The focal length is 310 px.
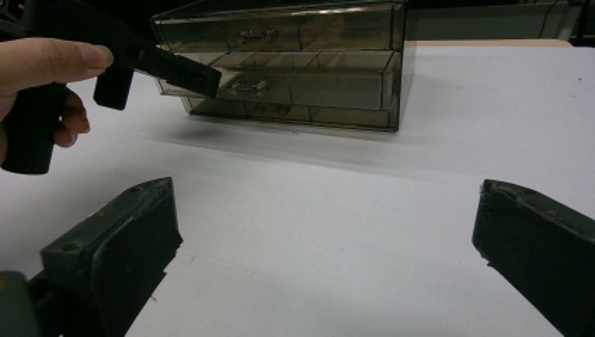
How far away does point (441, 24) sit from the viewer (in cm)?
144.2

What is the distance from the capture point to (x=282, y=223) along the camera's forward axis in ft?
0.654

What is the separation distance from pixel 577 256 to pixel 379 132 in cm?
20.8

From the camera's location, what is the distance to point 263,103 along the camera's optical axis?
11.65 inches

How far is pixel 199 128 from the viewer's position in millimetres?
319

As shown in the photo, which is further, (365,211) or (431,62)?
(431,62)

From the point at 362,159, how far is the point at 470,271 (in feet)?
0.362

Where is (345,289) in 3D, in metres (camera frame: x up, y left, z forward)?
(-0.063, -0.025, 0.158)

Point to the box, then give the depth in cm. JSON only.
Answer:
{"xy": [295, 63], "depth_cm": 25.8}

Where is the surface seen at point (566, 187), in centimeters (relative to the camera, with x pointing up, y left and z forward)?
(-1.2, -16.8, 18.9)

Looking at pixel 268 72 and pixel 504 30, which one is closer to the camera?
pixel 268 72

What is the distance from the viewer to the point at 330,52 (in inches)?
9.47

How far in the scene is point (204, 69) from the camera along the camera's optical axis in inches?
9.33

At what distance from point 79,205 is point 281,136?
0.176m

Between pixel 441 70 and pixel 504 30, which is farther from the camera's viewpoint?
pixel 504 30

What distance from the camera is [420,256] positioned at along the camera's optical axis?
0.548 feet

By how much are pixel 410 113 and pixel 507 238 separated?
0.221m

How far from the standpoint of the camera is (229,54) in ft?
0.912
